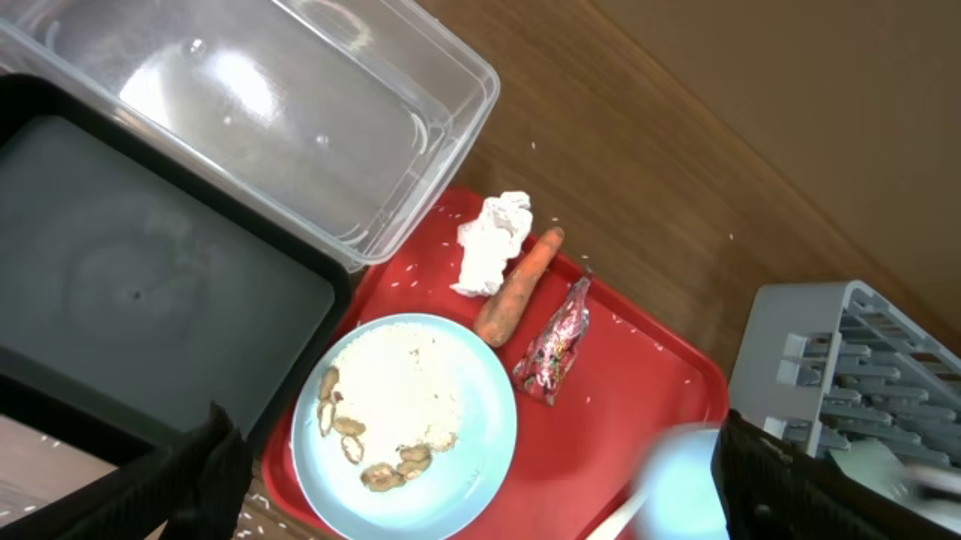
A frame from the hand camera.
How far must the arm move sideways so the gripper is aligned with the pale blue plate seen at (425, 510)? Roughly 4.6 cm to the left for the pale blue plate seen at (425, 510).
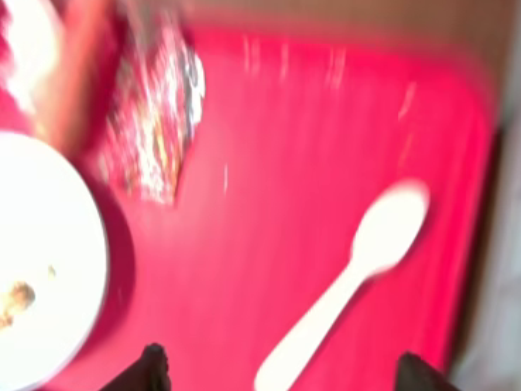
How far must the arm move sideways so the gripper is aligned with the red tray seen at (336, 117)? Roughly 3.7 cm to the right for the red tray seen at (336, 117).
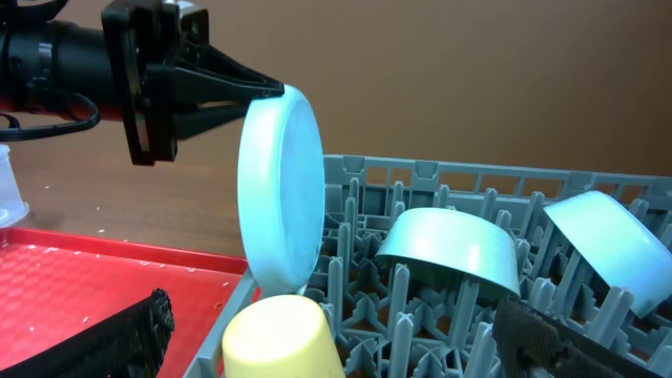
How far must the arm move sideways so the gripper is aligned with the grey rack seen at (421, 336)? Roughly 8.0 cm to the right for the grey rack seen at (421, 336).
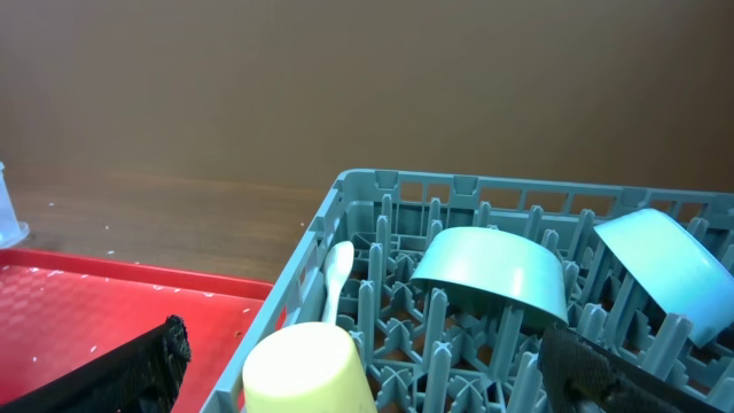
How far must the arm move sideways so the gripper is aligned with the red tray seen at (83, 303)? Roughly 28.8 cm to the left for the red tray seen at (83, 303).
